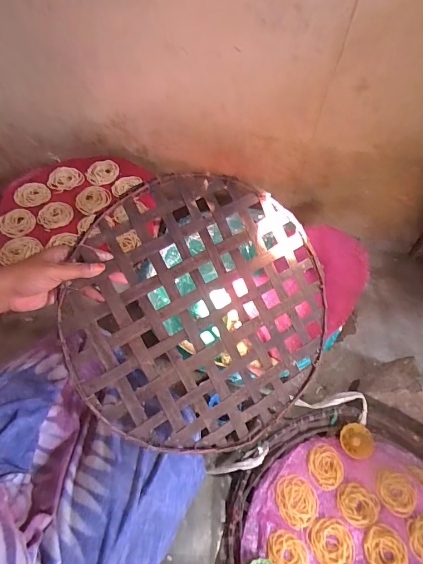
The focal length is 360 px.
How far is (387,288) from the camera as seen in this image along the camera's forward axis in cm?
100.5

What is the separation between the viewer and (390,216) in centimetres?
95.7

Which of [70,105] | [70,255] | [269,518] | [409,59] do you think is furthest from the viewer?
[70,105]

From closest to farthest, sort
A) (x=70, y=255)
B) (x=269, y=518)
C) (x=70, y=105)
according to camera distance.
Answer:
1. (x=70, y=255)
2. (x=269, y=518)
3. (x=70, y=105)

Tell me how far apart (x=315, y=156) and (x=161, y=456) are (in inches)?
28.34

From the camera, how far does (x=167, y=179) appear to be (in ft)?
1.642

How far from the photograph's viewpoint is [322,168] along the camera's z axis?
0.883m

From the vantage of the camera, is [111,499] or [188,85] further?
[188,85]

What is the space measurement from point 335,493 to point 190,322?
43.5 cm

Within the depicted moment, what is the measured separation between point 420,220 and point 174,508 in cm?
88.2

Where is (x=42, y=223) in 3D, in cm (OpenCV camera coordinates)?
(-33.5, -11.5, 72.0)

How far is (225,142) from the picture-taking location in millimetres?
869

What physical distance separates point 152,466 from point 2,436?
21.7 centimetres

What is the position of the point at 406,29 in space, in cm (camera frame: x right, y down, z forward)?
(35.4, -46.0, 66.3)

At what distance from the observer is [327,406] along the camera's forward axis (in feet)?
2.245

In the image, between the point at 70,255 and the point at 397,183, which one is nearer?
the point at 70,255

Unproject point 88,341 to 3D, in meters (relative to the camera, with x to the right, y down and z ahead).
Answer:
(-0.153, 0.074, 0.455)

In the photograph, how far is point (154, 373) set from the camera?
0.488 meters

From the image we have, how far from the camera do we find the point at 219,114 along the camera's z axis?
0.820 m

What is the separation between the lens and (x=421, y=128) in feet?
2.585

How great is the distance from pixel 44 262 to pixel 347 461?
0.638 meters

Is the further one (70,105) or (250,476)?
(70,105)

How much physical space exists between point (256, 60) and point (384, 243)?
0.607 m
